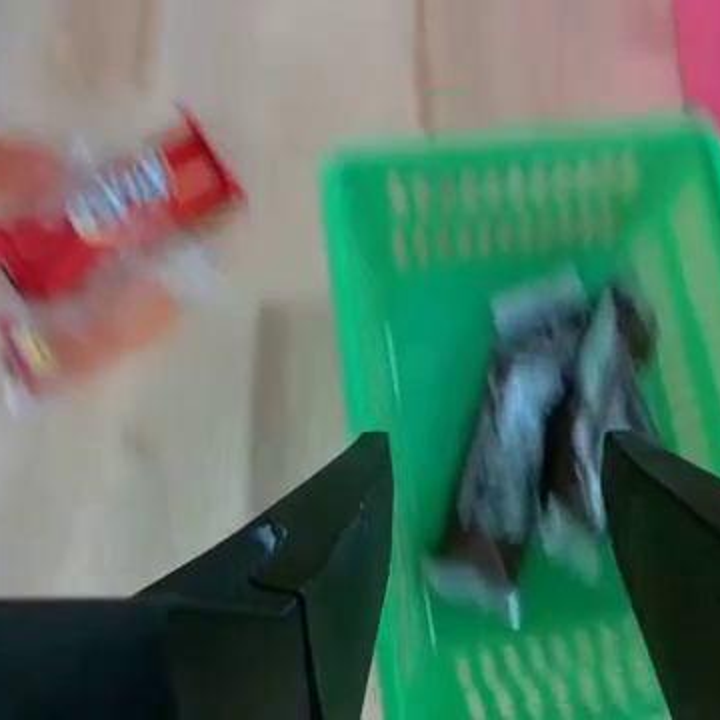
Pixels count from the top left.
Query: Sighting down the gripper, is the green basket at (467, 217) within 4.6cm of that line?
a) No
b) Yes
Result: b
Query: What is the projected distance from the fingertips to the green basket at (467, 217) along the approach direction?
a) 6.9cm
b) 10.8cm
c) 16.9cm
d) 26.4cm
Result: b
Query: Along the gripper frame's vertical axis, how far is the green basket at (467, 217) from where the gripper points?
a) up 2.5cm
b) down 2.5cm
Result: a
